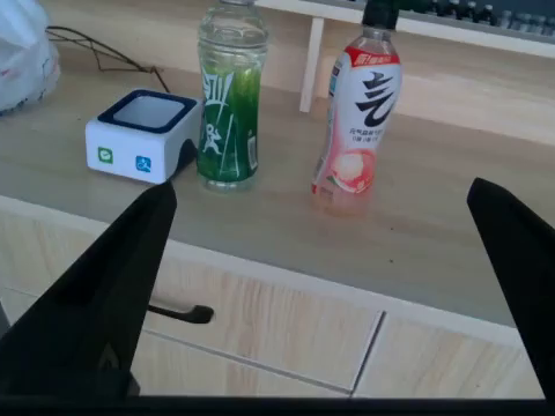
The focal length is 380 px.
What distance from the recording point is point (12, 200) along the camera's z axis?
40.6cm

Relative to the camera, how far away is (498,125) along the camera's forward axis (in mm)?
666

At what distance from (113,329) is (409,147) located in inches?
22.27

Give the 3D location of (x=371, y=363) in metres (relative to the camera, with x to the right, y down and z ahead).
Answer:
(0.093, 0.153, 0.372)

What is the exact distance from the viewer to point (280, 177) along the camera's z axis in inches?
18.78

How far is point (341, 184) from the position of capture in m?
0.380

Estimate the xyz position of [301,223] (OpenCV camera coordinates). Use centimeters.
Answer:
(2.5, 1.6, 40.6)

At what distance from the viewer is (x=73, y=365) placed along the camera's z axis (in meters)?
0.067

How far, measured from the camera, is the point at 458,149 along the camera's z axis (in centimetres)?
58.9

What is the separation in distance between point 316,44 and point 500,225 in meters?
0.572

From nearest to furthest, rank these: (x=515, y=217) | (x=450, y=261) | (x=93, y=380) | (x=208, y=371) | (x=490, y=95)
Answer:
(x=93, y=380) → (x=515, y=217) → (x=450, y=261) → (x=208, y=371) → (x=490, y=95)

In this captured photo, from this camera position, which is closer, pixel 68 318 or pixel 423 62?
pixel 68 318

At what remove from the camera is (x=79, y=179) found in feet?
1.447

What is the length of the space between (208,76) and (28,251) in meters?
0.273

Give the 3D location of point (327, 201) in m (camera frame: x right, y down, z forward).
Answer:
(0.052, -0.007, 0.396)

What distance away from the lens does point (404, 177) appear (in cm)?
50.1

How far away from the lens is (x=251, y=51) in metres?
0.346

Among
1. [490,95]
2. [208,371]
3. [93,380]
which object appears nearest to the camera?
[93,380]

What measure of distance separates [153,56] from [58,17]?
0.220 m

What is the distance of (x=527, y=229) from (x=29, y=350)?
0.111m

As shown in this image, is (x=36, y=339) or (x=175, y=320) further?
(x=175, y=320)

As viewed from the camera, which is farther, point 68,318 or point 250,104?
point 250,104

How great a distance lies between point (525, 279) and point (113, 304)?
9.6 cm
